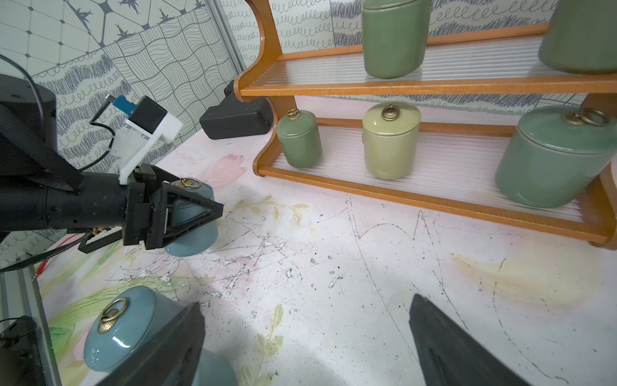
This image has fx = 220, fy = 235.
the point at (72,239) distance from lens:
48 cm
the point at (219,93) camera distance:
76 cm
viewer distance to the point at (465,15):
38 cm
